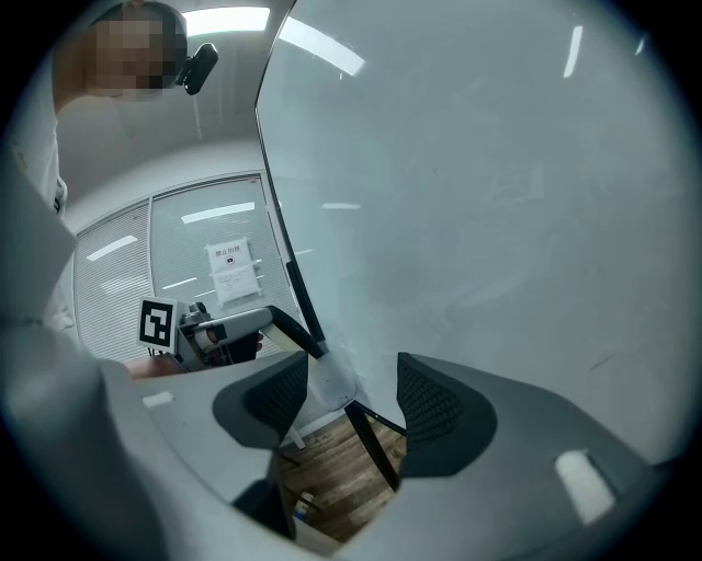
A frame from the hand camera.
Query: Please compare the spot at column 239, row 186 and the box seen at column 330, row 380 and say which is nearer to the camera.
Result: box seen at column 330, row 380
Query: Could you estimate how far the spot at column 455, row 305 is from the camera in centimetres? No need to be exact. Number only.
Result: 10
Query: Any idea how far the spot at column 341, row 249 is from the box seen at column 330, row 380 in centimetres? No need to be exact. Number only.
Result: 19
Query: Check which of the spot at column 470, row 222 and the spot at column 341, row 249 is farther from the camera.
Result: spot at column 341, row 249
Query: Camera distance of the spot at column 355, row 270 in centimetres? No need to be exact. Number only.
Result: 17
